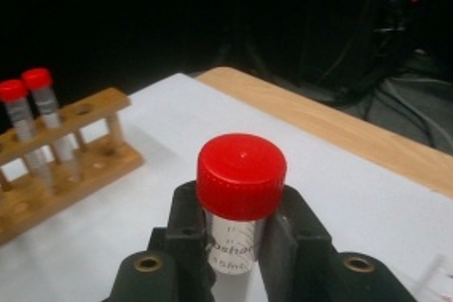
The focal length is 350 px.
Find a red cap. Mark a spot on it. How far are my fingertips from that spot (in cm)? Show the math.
Where the fingertips would meet: pixel (226, 211), depth ≈ 11.2 cm
Red cap: pixel (240, 162), depth ≈ 6.8 cm
Forward = object depth - fingertip depth = 6.8 - 11.2 = -4.4 cm
Right of the fingertips ≈ -0.1 cm
Down from the fingertips ≈ -1.2 cm
Total distance = sqrt(forward^2 + right^2 + down^2) = sqrt((-4.4)^2 + (-0.1)^2 + (-1.2)^2) = 4.6 cm
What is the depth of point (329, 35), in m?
1.351
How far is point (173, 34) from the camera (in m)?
1.373
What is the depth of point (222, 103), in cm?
49.0
